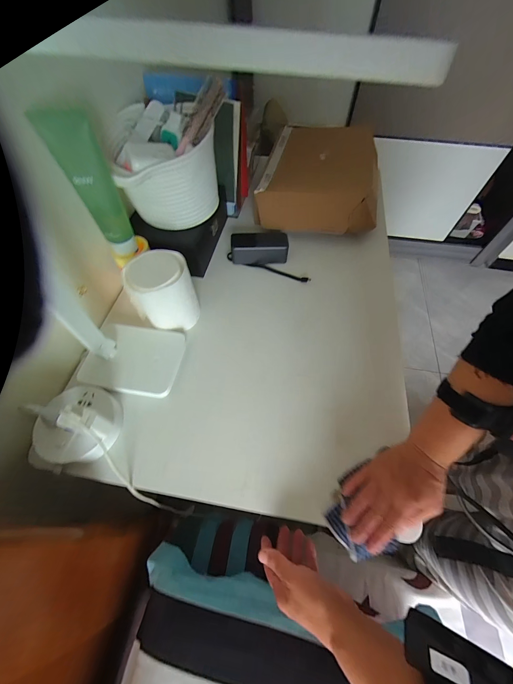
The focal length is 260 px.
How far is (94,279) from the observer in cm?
49.9

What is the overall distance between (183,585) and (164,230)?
0.618 m

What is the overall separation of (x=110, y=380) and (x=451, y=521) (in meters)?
0.631

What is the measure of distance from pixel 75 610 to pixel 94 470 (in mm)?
159

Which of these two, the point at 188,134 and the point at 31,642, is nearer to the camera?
the point at 31,642

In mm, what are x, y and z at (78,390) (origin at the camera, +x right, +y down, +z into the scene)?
(-295, 81, 432)

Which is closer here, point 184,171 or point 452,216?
point 184,171

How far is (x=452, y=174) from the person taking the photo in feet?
4.294

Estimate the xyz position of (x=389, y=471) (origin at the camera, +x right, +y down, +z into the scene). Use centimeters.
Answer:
(18.3, 17.9, 36.1)

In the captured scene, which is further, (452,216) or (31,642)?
(452,216)

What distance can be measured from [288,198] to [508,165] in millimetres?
1464

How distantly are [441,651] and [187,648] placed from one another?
0.940 ft

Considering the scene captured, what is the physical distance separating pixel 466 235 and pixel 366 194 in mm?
1538

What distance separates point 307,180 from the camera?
573mm

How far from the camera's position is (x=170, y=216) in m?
0.511

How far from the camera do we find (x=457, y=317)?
1.567m

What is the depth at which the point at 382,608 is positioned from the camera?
507 millimetres

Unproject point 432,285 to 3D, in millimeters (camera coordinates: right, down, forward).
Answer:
(1103, -358, 1655)

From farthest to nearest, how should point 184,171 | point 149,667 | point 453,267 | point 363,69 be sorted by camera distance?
point 453,267 → point 184,171 → point 149,667 → point 363,69

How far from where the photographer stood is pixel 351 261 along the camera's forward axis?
669mm

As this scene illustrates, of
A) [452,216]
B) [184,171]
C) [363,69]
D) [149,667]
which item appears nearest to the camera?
[363,69]

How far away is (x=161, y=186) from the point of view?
0.451 meters

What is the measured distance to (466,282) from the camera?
165.9 centimetres
